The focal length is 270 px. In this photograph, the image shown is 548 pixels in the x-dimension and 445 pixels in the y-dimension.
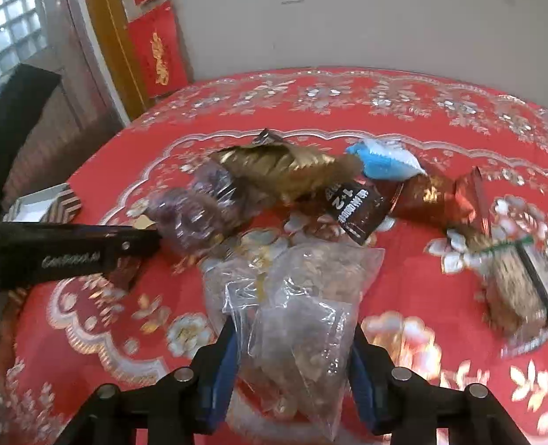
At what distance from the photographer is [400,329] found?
12.1 centimetres

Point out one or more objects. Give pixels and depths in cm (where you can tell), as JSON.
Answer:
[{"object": "dark sachet", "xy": [355, 210], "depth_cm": 12.9}, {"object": "red foil candy", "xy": [436, 201], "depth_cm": 14.9}, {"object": "clear nut bar pack", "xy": [521, 293]}, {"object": "blue packet", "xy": [388, 161], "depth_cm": 16.6}]

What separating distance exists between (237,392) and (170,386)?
0.06 m

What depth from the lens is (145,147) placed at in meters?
0.36

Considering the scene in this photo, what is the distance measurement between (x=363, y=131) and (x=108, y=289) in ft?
0.93

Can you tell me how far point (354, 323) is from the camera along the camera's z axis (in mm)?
100

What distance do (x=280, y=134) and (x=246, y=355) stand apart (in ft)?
0.79

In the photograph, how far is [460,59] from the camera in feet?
1.20

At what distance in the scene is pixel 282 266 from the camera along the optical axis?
12.5 centimetres

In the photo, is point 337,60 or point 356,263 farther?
point 337,60

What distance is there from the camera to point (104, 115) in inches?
24.35

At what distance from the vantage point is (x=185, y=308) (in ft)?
0.51

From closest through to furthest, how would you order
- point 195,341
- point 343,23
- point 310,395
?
point 310,395 → point 195,341 → point 343,23

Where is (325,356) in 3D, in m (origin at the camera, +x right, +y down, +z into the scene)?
(0.019, 0.051, 0.092)

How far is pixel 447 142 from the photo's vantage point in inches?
9.29

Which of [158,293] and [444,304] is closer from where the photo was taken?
[444,304]

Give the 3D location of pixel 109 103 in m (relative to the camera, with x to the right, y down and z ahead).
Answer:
(-0.467, -0.352, 0.615)

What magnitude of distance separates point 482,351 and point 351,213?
10.4 centimetres
